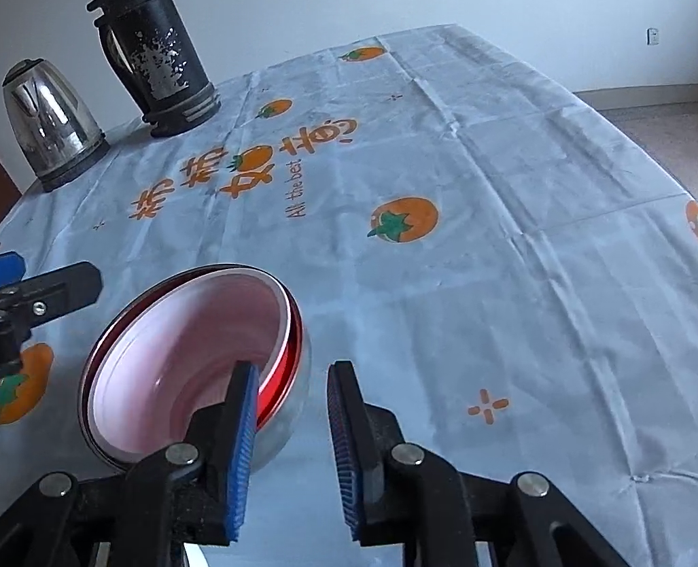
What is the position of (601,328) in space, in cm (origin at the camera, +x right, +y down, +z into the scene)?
(15.0, 2.8, 21.4)

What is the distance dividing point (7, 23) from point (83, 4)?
0.497 meters

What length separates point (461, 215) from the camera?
0.308 meters

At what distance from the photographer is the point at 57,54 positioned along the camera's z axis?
1.475 meters

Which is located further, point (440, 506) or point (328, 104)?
point (328, 104)

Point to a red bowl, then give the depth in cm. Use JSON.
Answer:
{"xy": [284, 349], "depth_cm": 16.8}

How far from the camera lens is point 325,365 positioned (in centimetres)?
24.3

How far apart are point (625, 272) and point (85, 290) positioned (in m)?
0.308

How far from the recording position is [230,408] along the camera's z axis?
0.312 feet

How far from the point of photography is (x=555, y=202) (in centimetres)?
29.3

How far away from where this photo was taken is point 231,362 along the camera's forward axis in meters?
0.228

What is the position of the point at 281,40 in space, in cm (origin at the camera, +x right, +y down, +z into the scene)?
(-27.2, -109.2, 163.6)

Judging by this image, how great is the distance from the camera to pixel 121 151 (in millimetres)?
633

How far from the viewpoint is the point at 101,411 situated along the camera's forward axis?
0.582 ft

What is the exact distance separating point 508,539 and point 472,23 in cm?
205.9

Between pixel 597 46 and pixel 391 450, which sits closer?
pixel 391 450

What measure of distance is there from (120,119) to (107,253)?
1.867m

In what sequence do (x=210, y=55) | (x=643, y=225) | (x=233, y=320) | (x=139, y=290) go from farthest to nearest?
(x=210, y=55), (x=139, y=290), (x=643, y=225), (x=233, y=320)
